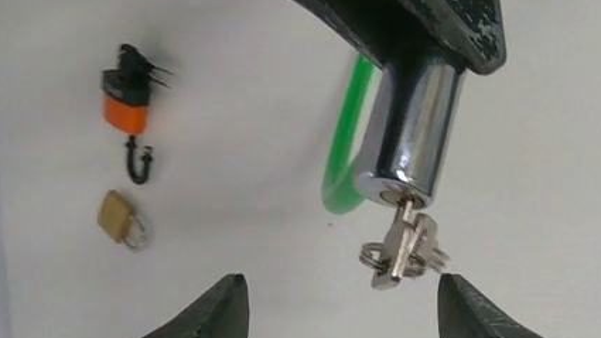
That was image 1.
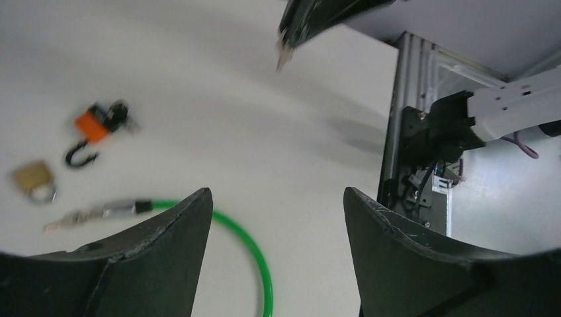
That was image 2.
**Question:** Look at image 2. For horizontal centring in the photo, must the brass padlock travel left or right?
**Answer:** right

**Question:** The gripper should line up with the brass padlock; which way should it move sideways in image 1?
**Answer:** left

